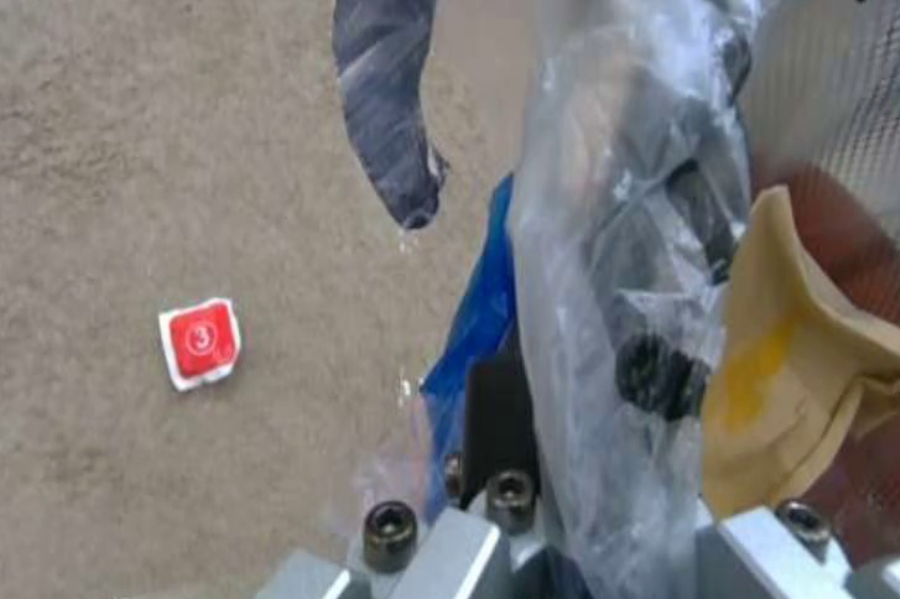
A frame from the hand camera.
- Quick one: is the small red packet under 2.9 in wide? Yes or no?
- yes
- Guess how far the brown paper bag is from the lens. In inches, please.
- about 7.2 in
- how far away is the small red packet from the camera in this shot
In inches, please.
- about 16.0 in
